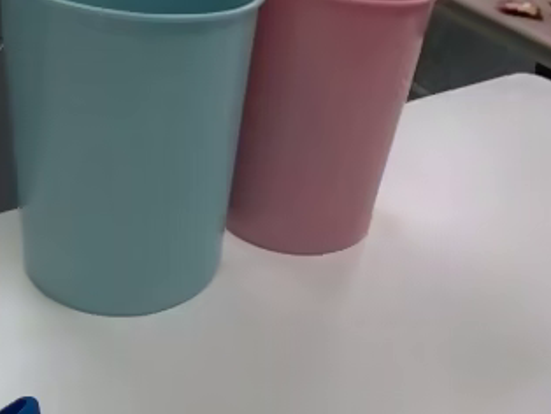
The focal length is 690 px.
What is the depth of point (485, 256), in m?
0.630
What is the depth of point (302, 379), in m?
0.467
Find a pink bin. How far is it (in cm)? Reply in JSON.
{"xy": [327, 90], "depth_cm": 49.3}
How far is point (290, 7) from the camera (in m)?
0.465
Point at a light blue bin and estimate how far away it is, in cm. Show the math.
Location: (116, 127)
Edge pixels: (13, 134), (243, 109)
Apparent size = sqrt((243 - 13)^2 + (134 - 109)^2) = 231 px
Actual size ≈ 14.6 cm
Distance = focal length * actual size / apparent size = 690 * 14.6 / 231 = 43.6 cm
